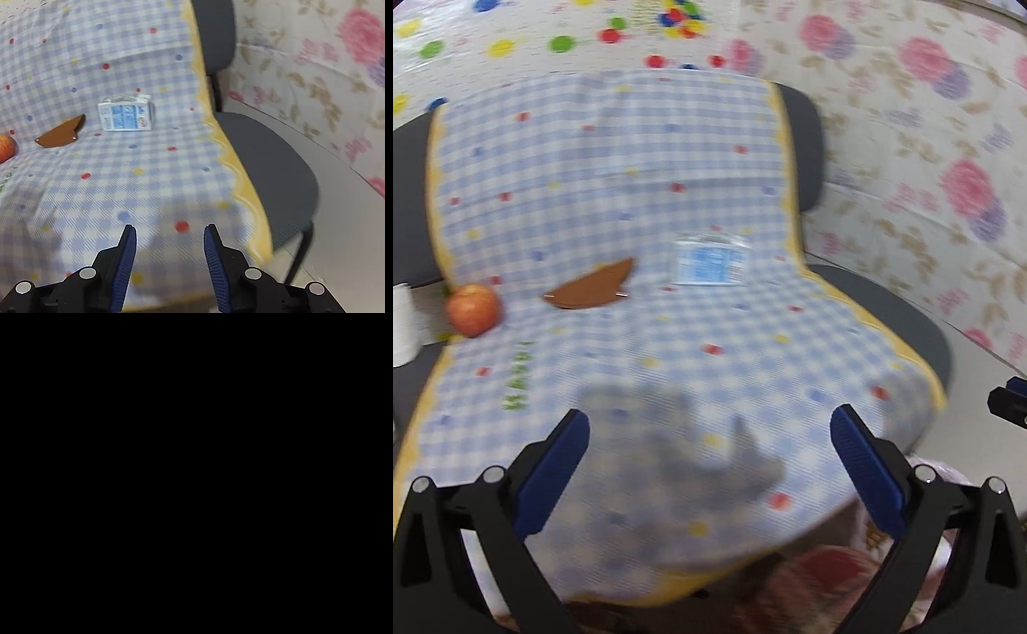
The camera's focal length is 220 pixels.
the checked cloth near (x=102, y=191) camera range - 285 mm
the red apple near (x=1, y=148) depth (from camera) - 383 mm
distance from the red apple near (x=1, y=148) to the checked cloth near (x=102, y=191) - 354 mm
